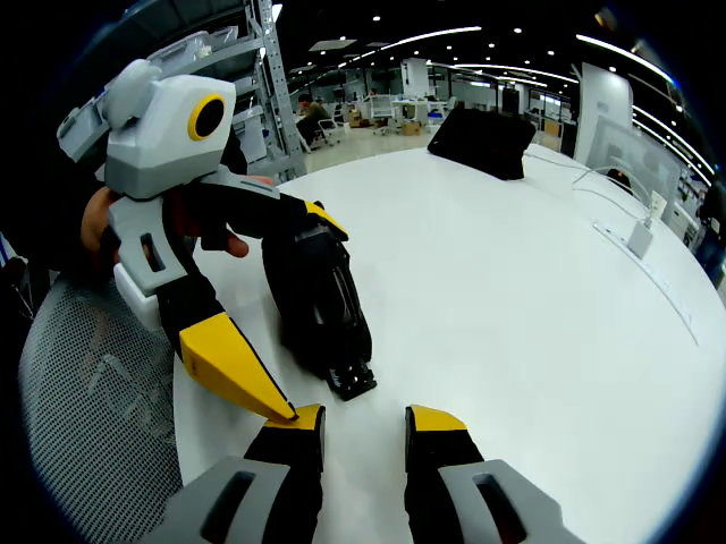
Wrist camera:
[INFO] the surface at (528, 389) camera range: 12.5 cm.
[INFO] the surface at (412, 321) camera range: 18.6 cm.
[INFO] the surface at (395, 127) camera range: 333.7 cm.
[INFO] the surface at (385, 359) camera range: 16.8 cm.
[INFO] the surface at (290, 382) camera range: 16.6 cm.
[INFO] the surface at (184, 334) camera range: 6.5 cm.
